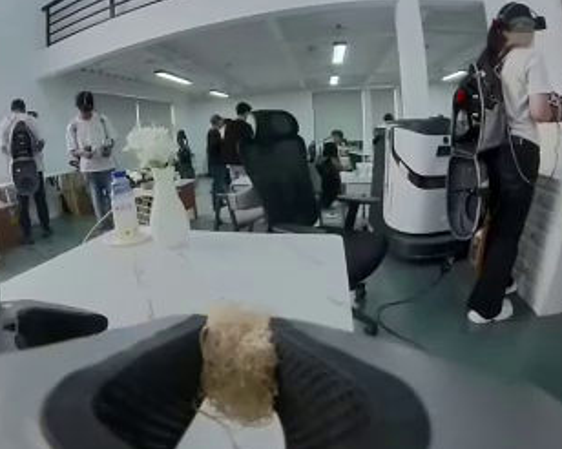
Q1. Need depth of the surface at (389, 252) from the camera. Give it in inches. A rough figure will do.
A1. 87 in

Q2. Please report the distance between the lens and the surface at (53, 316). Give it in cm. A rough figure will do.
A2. 21 cm

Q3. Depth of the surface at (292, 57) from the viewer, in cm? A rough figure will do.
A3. 449 cm

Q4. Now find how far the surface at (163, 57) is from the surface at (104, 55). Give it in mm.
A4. 1186 mm

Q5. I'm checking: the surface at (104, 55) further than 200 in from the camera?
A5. no

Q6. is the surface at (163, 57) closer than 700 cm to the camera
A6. yes

